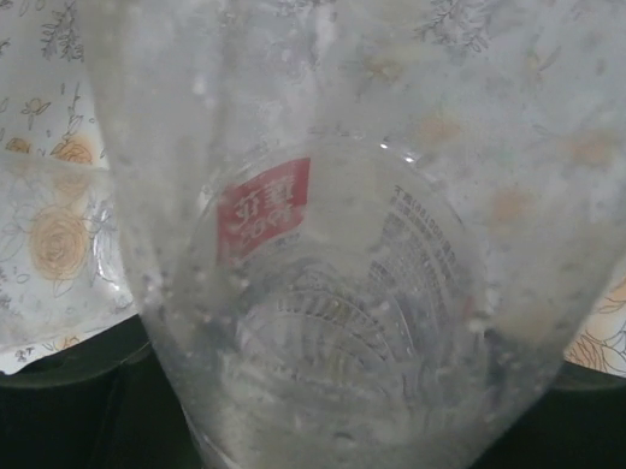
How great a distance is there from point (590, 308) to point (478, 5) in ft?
0.403

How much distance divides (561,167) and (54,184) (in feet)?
0.794

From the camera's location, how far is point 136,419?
7.8 centimetres

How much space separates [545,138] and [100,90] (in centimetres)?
21.0

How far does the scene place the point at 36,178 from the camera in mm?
253

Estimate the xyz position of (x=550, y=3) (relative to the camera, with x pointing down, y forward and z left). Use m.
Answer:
(-0.087, 0.173, -0.089)

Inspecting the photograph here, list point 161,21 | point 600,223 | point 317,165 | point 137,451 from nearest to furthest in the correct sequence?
point 137,451
point 600,223
point 317,165
point 161,21

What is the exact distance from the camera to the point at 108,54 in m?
0.237

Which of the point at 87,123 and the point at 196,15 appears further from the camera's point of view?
the point at 87,123

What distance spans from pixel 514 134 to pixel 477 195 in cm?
2.7

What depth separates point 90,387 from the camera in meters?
0.063

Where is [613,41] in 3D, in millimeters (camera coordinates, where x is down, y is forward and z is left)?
(-70, 167, -109)

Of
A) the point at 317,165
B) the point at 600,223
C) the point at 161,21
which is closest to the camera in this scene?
the point at 600,223

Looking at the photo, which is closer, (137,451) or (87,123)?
(137,451)

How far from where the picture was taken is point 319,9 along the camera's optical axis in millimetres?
202

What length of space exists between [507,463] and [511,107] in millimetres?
145

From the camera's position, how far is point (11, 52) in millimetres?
259

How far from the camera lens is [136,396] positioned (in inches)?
3.03

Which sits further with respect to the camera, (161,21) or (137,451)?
(161,21)

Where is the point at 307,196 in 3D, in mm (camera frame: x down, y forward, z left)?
(-16, 204, 2)

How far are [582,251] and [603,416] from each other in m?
0.138

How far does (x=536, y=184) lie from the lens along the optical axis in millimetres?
175

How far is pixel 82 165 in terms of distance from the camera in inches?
9.59
